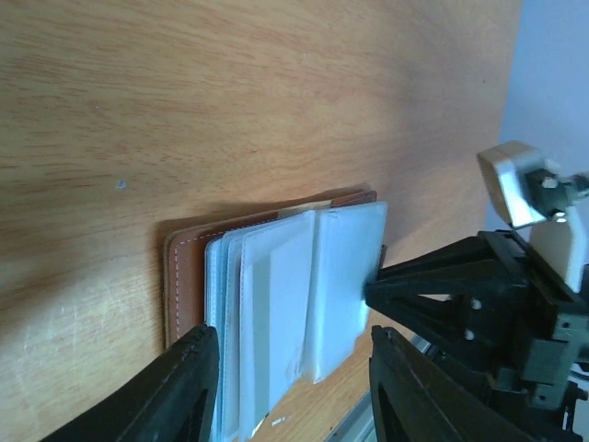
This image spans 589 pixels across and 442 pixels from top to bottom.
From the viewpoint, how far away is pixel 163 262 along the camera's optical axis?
0.124 meters

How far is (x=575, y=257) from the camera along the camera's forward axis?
0.595 ft

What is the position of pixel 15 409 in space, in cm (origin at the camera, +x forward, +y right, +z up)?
(9.6, -7.4, -5.1)

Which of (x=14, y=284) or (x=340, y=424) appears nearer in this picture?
(x=14, y=284)

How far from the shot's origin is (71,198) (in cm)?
9.7

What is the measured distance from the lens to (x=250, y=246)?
0.443 feet

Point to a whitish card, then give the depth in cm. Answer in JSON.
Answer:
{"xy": [276, 304], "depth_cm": 16.0}

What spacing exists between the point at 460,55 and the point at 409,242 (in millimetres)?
191

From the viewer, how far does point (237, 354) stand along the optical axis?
0.470 ft

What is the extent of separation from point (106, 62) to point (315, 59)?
0.101 meters

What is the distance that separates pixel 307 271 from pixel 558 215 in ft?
0.421

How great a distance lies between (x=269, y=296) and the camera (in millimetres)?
153

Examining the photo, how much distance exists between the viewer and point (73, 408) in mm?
108

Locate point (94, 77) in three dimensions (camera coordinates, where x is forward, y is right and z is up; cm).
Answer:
(9.6, -5.3, 3.8)

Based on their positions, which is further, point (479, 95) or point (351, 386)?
point (479, 95)

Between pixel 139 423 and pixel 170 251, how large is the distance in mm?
71

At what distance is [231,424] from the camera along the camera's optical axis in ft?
0.495

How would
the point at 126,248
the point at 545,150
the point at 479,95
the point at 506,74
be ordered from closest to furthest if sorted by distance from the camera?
1. the point at 126,248
2. the point at 479,95
3. the point at 506,74
4. the point at 545,150
